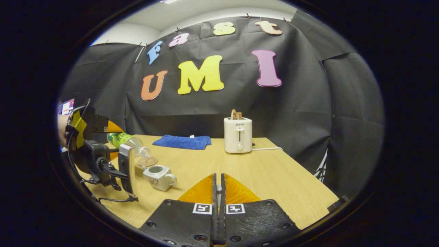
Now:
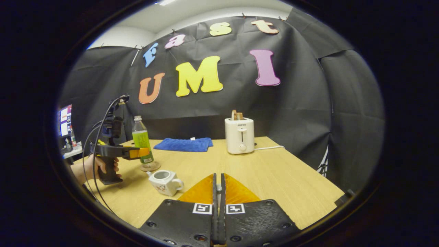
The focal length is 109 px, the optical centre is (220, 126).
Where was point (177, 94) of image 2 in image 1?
[179, 92]
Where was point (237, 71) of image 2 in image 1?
[238, 71]
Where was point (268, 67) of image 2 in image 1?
[269, 68]
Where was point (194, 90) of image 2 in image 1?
[196, 89]
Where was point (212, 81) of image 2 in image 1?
[214, 80]
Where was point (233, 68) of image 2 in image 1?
[235, 67]
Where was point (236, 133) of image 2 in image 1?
[234, 133]
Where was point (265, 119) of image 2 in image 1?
[265, 120]
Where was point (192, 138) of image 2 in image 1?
[192, 135]
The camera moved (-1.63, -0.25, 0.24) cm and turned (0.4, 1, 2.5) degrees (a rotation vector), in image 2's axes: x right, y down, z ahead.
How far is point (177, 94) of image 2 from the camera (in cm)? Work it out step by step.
Match in image 1: (179, 92)
Lens distortion: too large to triangulate
Depth ≈ 74.7 cm
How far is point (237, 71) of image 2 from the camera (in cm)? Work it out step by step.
Match in image 1: (238, 71)
Lens distortion: too large to triangulate
Depth ≈ 61.9 cm
